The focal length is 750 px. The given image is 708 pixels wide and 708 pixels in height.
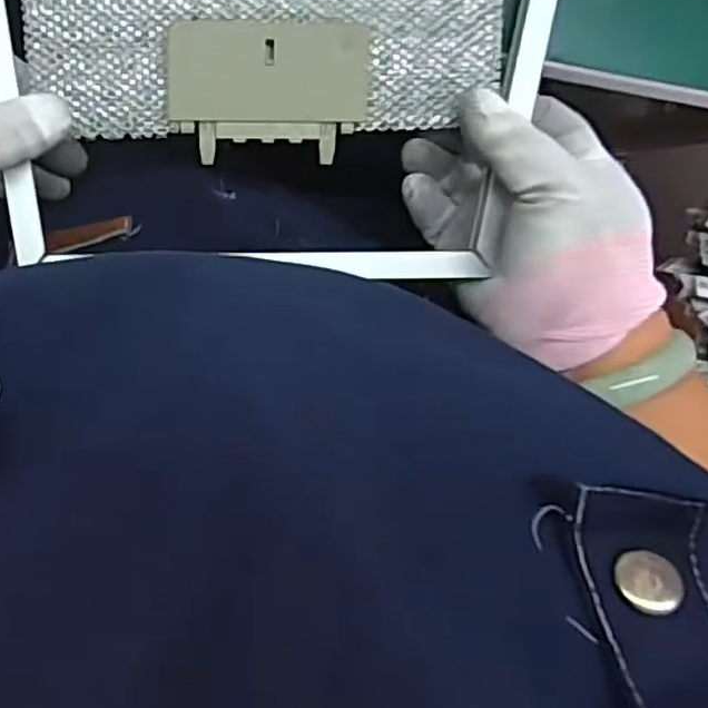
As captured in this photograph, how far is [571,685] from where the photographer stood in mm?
179

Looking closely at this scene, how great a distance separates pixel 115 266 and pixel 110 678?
0.406 feet

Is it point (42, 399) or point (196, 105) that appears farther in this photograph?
point (196, 105)

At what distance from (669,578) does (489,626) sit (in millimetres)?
44

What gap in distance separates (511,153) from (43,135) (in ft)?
0.620

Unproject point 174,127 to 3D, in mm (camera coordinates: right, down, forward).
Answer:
(-79, -96, 304)

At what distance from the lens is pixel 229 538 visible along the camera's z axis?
0.561ft

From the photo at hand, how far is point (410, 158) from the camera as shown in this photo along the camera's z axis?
35.5cm

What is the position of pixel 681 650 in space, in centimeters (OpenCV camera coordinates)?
(6.6, 6.4, 18.9)

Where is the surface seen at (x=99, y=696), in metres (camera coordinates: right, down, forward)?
(-0.051, 0.067, 0.139)

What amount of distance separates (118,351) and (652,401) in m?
0.226

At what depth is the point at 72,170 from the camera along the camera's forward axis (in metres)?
0.314

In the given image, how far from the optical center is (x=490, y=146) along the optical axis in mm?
330

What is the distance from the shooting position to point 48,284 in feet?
0.668

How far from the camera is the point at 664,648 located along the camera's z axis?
7.39 inches

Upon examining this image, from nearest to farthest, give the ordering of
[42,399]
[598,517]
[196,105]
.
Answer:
[42,399]
[598,517]
[196,105]

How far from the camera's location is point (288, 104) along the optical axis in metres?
0.318

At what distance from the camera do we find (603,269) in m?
0.322

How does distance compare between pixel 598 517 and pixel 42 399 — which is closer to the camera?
pixel 42 399

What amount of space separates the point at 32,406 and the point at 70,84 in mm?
178

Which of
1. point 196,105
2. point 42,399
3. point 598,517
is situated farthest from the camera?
point 196,105

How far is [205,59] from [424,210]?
0.125 meters
